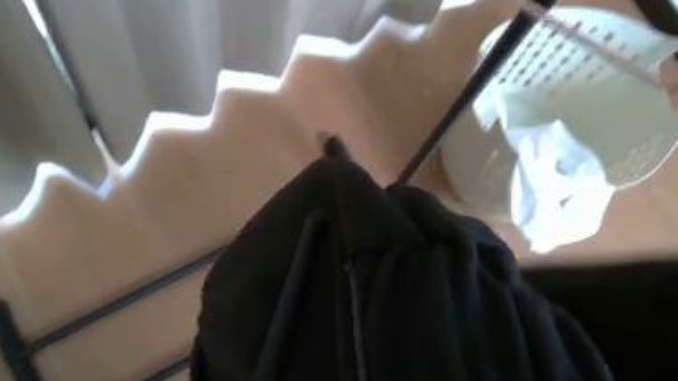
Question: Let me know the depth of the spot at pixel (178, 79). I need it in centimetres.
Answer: Looks like 115.6 cm.

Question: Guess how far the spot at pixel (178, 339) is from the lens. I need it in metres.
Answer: 1.164 m or so.

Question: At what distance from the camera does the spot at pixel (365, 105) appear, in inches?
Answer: Roughly 56.3 in from the viewpoint.

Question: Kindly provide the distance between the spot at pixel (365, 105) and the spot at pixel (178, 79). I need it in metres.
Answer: It's about 0.457 m.

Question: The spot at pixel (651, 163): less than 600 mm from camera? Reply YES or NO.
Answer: NO

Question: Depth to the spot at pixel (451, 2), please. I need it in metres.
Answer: It's roughly 1.574 m from the lens.

